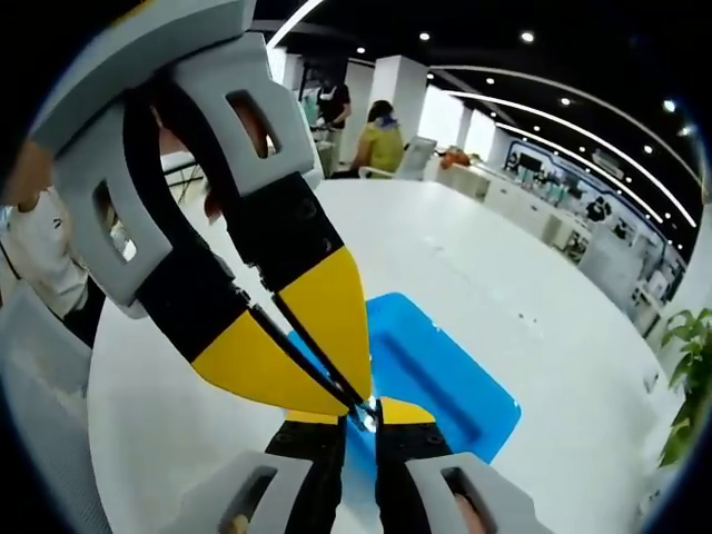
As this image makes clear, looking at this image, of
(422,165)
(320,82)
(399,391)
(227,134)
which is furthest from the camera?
(422,165)

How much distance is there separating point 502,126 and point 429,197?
5.76 m

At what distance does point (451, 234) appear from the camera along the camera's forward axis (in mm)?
517

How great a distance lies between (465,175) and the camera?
2408mm

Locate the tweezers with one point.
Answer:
(306, 356)

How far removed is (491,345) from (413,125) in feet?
13.64

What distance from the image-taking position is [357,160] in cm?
164.5

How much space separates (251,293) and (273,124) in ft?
0.83

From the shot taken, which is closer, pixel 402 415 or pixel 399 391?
pixel 402 415

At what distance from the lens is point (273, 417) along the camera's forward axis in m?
0.16

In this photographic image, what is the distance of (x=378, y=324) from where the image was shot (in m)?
0.24

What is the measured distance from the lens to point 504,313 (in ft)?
1.03

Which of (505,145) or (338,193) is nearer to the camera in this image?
(338,193)

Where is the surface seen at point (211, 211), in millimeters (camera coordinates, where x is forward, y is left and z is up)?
(70, 53, 26)

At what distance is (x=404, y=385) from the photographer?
20.6cm

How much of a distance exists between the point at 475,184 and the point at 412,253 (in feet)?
8.71

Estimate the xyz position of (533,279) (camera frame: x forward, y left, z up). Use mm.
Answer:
(421, -388, 9)

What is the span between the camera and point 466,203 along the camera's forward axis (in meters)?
0.80
